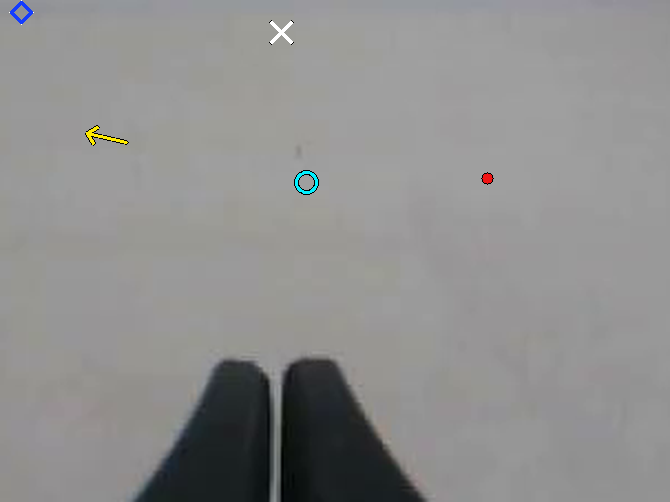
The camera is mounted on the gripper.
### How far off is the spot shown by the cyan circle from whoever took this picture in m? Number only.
0.487

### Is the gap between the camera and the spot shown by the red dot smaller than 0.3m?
No

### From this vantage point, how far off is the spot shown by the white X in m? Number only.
0.620

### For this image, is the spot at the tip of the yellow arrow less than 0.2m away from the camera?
No

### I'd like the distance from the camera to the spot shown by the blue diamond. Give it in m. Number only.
0.629

